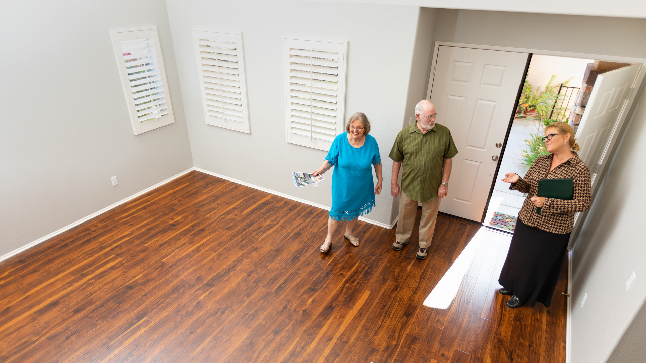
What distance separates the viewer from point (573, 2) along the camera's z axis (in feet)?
8.11

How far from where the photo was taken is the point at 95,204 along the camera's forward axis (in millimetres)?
4082

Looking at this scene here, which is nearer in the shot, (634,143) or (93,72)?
(634,143)

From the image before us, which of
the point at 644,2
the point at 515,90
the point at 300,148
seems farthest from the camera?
the point at 300,148

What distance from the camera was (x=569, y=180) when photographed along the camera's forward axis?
2354mm

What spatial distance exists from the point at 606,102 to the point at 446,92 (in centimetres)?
132

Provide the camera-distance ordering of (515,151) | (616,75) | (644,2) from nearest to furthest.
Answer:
(644,2)
(616,75)
(515,151)

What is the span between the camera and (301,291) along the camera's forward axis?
3072 mm

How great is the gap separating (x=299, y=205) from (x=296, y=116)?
3.67 ft

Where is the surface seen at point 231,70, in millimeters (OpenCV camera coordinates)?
(-1077, -1310, 4148)

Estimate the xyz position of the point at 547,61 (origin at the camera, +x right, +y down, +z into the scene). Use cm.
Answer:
(514, -276, 809)

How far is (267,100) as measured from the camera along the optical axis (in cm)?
411

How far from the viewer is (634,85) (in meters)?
2.92

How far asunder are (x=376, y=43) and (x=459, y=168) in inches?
66.2

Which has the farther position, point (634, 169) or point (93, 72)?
point (93, 72)

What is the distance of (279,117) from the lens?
412cm

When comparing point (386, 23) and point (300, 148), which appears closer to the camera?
point (386, 23)

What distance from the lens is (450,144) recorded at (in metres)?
3.06

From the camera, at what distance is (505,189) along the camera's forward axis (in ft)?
17.2

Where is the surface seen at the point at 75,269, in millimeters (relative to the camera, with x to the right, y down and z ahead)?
(-2303, 816, 3287)

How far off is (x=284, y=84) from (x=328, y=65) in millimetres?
615

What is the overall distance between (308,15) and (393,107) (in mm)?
1237

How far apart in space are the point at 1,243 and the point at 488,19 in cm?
500
